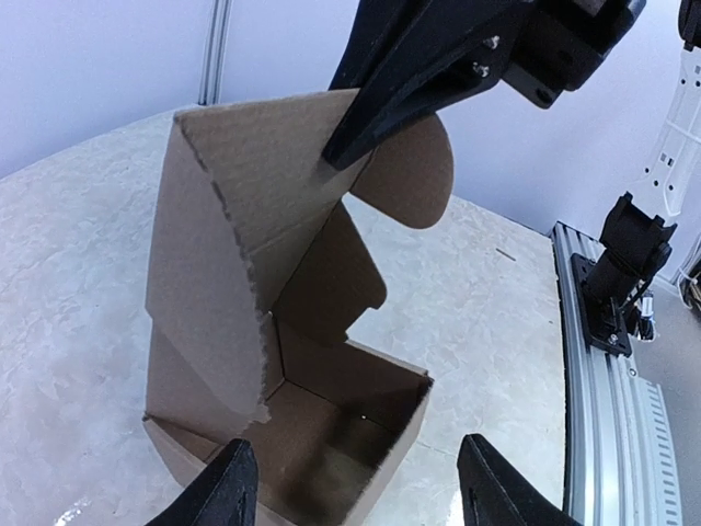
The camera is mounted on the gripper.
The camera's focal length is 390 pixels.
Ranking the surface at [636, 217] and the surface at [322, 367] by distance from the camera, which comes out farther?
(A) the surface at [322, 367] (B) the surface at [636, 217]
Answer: (B)
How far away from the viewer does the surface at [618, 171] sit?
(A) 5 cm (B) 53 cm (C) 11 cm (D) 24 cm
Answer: (B)
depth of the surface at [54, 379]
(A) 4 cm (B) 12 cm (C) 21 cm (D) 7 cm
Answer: (C)
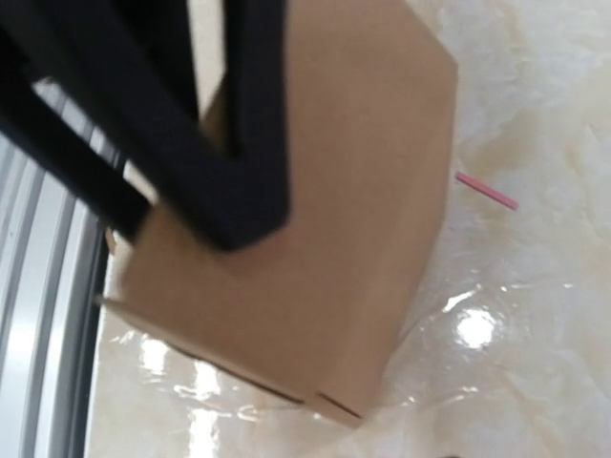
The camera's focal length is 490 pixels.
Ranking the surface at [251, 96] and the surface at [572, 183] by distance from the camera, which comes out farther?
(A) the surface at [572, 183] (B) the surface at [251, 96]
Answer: (A)
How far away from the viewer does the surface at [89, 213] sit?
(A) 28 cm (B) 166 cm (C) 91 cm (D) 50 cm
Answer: (A)
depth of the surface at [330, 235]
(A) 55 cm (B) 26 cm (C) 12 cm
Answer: (C)
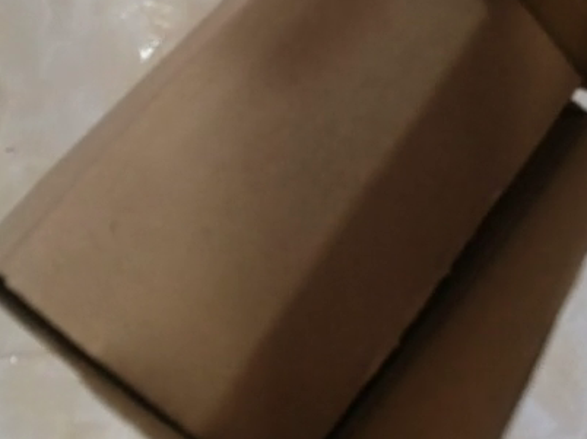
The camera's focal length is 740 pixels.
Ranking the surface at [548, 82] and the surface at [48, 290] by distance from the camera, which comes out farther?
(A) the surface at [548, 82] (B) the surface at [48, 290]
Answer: (A)
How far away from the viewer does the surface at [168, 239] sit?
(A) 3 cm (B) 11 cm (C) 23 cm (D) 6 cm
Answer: (B)
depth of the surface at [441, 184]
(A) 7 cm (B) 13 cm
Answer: (B)
